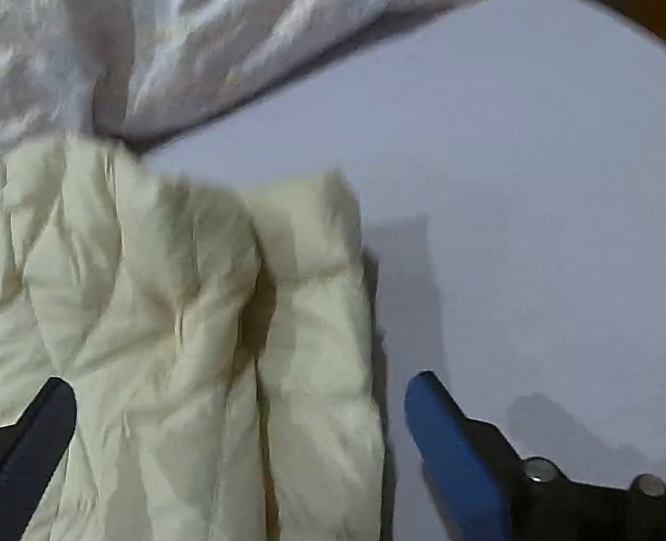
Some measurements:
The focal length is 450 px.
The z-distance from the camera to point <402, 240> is 22.8 cm.
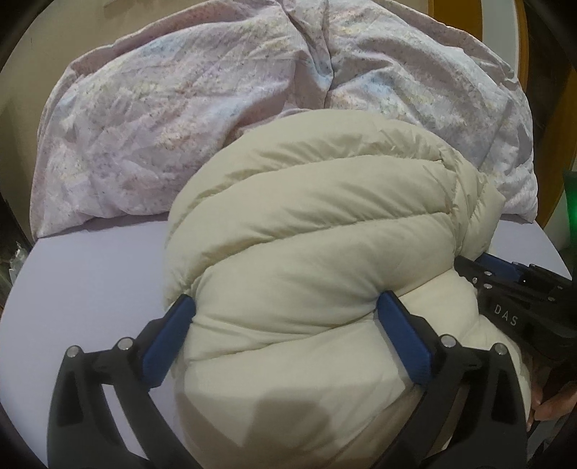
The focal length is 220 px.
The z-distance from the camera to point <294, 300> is 8.8 cm.
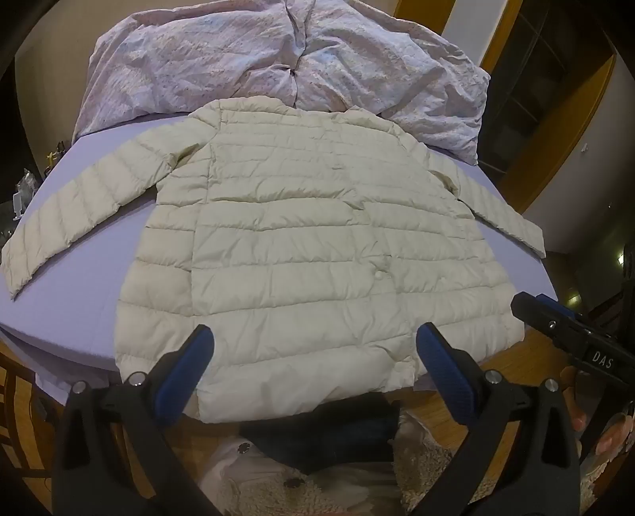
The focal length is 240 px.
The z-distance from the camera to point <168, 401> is 6.1 cm.
